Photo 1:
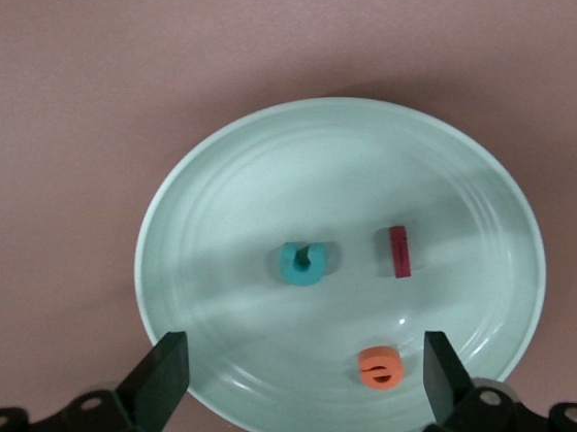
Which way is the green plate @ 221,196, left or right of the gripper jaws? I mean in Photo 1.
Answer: Relative to the gripper, the green plate @ 221,196 is on the left.
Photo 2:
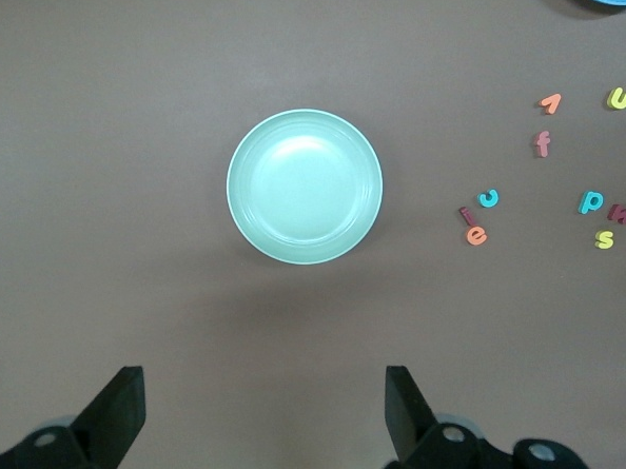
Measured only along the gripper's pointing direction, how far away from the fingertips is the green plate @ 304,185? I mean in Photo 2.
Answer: In the gripper's forward direction, the gap from the tips to the green plate @ 304,185 measures 37.8 cm.
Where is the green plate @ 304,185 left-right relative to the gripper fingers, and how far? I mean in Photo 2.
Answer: The lateral move that lines the hand up with the green plate @ 304,185 is 2.7 cm to the right.
